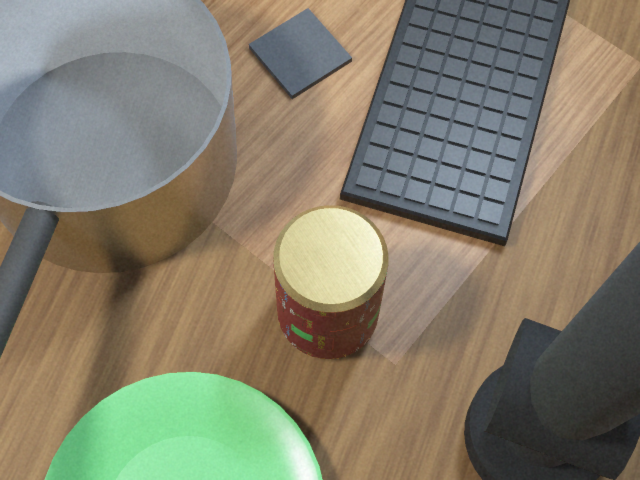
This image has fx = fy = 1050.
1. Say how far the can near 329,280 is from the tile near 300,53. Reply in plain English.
~25.9 centimetres
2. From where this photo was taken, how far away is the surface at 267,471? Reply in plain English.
71.7 centimetres, roughly.
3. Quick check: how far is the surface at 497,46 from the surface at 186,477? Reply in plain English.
About 41.5 centimetres apart.
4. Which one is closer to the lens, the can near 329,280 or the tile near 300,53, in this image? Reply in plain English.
The closer one is the can.
